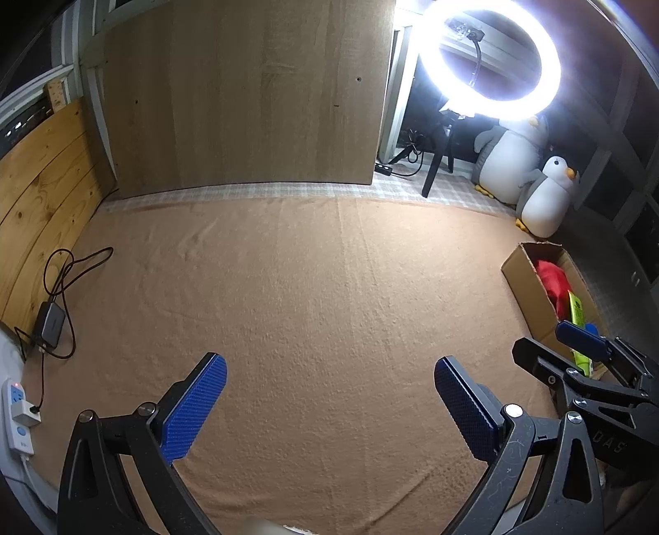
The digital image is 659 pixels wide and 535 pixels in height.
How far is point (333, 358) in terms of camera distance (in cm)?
27.1

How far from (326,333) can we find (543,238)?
1.930 ft

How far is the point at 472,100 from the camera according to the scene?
340mm

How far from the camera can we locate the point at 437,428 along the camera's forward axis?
227 millimetres

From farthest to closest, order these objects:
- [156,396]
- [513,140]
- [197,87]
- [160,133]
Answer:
[513,140], [160,133], [197,87], [156,396]

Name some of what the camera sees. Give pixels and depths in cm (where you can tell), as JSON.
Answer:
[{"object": "blanket", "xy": [321, 296], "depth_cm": 31.6}, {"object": "cable", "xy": [61, 284]}]

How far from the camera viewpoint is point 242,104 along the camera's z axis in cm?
34.4

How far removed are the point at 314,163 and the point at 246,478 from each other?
1.614 ft

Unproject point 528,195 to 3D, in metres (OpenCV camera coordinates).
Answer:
(0.455, -0.197, 0.429)

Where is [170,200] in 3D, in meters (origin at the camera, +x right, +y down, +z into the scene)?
(-0.316, -0.159, 0.411)

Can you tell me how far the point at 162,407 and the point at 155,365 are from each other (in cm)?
23.6

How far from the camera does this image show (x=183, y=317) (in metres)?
0.278

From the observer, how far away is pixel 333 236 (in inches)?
14.96

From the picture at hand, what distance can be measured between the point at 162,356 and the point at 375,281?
289 mm

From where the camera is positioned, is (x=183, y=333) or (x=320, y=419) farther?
(x=183, y=333)

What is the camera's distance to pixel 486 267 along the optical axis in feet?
1.244

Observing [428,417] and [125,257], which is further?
[125,257]

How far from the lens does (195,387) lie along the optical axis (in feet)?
0.258
